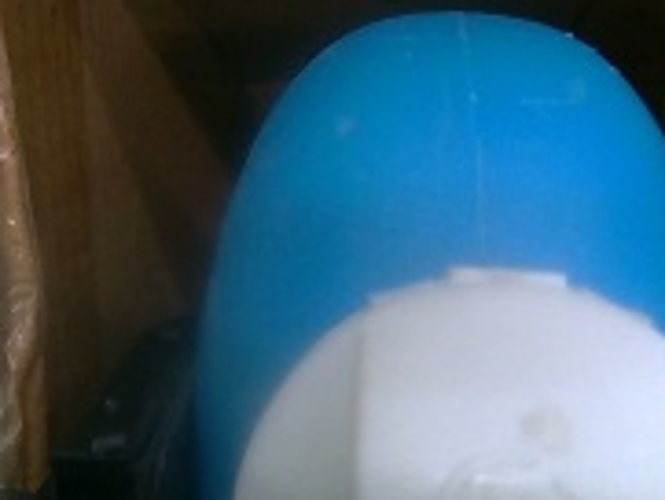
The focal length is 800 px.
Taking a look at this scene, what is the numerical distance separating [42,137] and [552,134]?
0.053 m

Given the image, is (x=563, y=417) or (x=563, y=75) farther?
(x=563, y=75)

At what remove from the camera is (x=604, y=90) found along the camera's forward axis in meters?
0.082

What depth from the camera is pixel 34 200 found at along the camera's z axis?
3.39 inches

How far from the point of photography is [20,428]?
0.224 feet

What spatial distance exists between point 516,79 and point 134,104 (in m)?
0.049

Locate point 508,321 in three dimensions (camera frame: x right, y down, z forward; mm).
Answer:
(14, 6, 63)

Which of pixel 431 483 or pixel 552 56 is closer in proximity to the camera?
pixel 431 483

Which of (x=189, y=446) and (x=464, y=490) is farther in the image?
(x=189, y=446)

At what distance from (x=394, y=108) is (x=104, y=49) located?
3.7 cm

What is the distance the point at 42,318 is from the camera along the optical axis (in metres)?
0.074

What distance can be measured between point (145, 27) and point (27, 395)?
6.3 cm

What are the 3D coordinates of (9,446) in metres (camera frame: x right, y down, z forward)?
(-0.028, 0.017, 0.068)

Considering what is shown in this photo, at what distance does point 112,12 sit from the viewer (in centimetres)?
9.8

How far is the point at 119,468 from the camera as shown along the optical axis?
0.218ft

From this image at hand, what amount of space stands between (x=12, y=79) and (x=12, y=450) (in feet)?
0.126

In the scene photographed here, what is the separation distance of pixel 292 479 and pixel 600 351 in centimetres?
2.6

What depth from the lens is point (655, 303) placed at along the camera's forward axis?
70 millimetres

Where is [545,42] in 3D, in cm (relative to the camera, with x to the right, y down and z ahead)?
(2.2, -2.2, 8.5)

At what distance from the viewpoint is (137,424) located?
72 mm

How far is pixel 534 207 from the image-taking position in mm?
71
